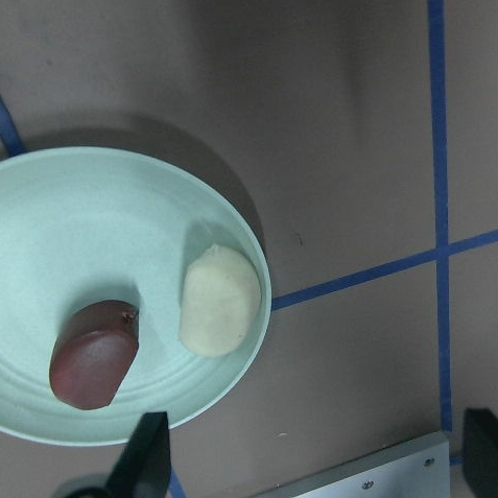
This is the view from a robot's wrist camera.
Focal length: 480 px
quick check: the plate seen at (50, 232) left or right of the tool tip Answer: left
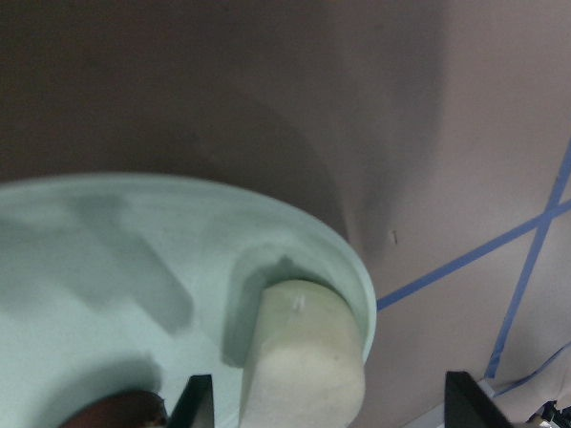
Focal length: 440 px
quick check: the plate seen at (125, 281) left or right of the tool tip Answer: left
